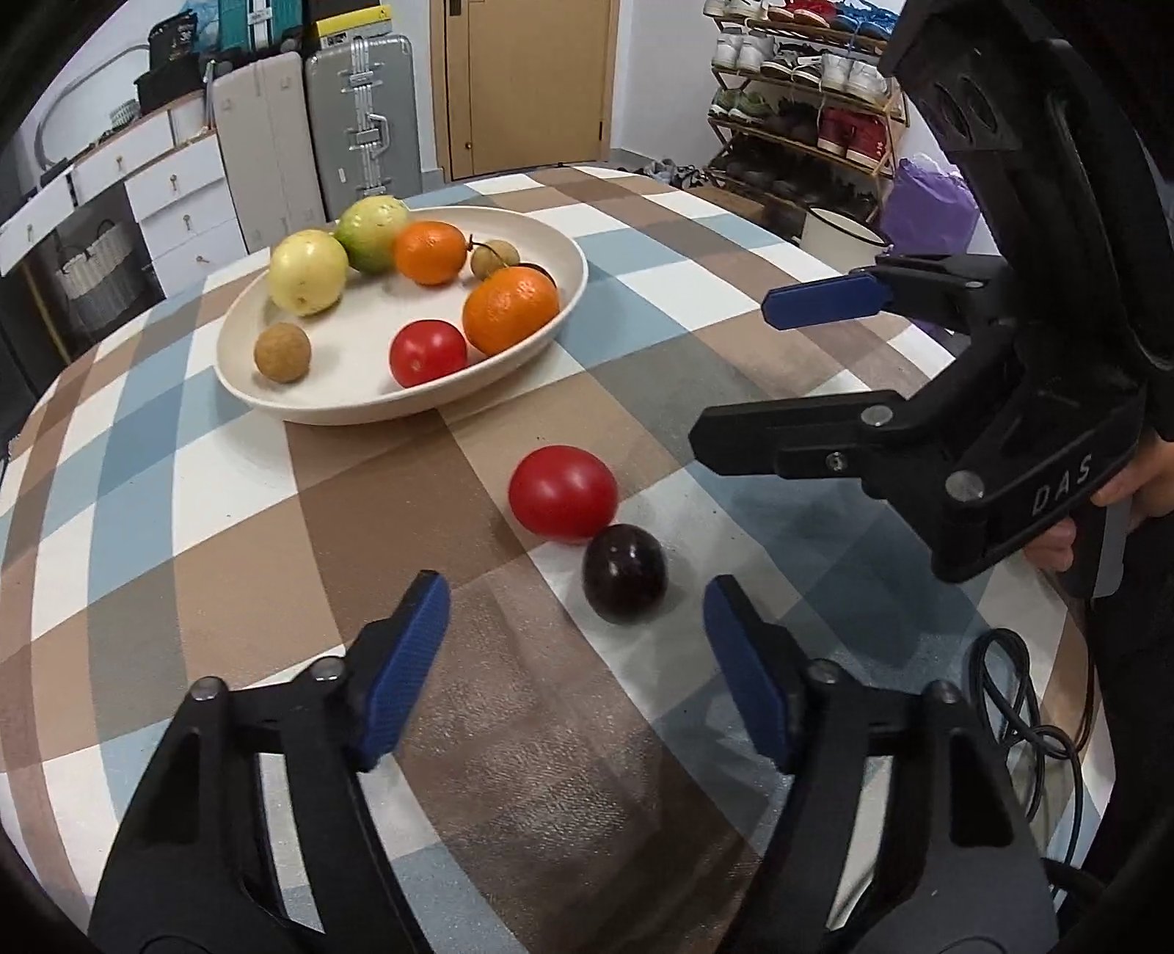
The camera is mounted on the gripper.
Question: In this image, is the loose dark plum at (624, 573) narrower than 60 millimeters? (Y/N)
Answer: Y

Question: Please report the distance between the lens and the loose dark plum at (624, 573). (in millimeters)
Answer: 143 millimeters

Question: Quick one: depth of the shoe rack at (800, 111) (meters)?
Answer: 1.219 meters

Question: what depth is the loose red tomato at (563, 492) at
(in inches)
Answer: 6.1 inches

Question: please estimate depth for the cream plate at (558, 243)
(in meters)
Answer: 0.281 meters

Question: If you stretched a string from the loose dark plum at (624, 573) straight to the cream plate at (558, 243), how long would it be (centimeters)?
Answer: 23.1 centimeters

